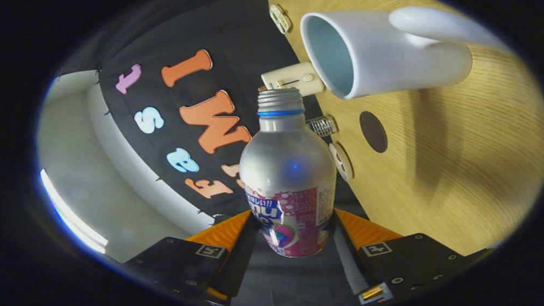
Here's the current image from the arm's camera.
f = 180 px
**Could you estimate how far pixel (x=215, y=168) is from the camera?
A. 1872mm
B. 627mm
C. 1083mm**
C

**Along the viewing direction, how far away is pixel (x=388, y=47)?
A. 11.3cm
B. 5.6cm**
B

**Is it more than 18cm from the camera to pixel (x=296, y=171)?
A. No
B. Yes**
A

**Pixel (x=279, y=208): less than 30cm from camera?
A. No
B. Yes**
B

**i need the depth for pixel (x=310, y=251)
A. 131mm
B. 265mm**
A

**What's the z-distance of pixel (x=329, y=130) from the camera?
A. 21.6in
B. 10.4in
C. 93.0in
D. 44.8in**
A

